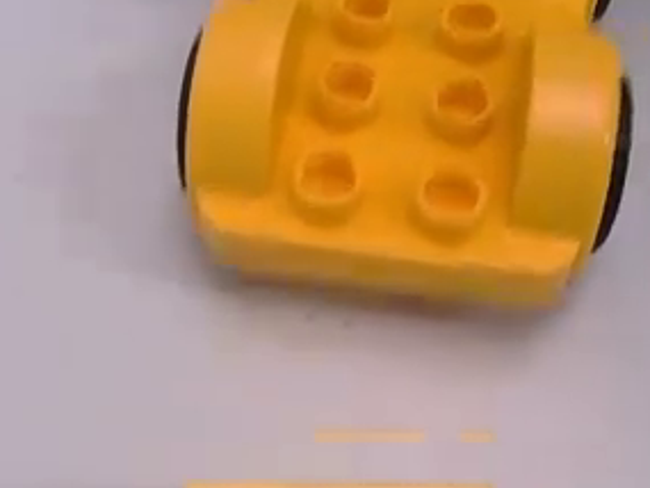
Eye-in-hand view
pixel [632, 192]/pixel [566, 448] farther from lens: Pixel [632, 192]
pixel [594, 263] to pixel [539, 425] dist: 2.9cm
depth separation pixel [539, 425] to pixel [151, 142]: 2.8cm
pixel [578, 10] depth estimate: 14.1cm
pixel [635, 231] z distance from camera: 14.2cm
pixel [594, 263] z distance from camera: 13.9cm
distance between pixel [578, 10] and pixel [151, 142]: 7.3cm
